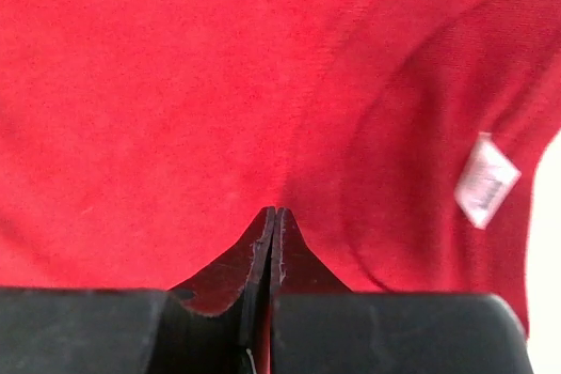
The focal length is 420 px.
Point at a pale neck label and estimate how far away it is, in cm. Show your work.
Pixel: (486, 181)
Edges: (464, 168), (505, 195)
Span in pixels = sqrt((505 - 464)^2 + (195 - 168)^2) = 49 px
Actual span ≈ 1.7 cm
Depth = focal length * actual span / span in pixels = 420 * 1.7 / 49 = 14.6 cm
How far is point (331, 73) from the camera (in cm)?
13.6
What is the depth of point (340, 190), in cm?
15.8
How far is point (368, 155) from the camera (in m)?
0.152
